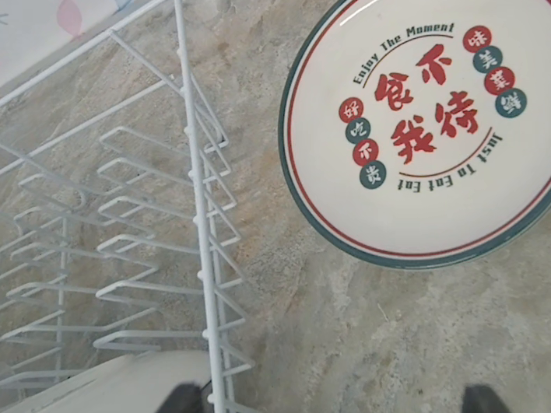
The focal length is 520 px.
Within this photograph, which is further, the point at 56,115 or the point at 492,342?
the point at 56,115

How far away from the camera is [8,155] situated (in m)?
0.584

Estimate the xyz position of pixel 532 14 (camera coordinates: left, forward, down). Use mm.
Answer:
(-153, 285, -107)

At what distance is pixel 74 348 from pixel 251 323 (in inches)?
6.54

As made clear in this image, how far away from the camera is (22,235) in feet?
1.739

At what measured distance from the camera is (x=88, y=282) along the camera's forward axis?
466 mm

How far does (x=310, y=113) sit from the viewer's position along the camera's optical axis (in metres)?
0.359

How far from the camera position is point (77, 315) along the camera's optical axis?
0.463 meters

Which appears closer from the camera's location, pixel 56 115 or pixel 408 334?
pixel 408 334

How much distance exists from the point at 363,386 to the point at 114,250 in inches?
9.43

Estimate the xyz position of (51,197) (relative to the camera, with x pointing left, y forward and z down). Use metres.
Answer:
(0.208, 0.525, -0.013)

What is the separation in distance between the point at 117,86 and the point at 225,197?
0.624 feet

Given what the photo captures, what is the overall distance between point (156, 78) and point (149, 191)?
0.106m

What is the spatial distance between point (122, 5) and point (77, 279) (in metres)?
0.287

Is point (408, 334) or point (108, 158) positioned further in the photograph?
point (108, 158)

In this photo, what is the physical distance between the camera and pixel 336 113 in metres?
0.355

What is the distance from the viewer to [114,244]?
1.515ft

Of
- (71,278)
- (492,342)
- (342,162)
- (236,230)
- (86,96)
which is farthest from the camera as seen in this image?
(86,96)

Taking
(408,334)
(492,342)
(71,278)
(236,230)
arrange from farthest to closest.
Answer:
(71,278)
(236,230)
(408,334)
(492,342)

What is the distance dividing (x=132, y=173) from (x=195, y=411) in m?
0.400

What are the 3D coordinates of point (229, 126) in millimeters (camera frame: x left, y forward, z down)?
(36, 428, -63)

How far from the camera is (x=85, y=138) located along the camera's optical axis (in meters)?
0.524

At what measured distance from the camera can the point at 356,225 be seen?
319 millimetres
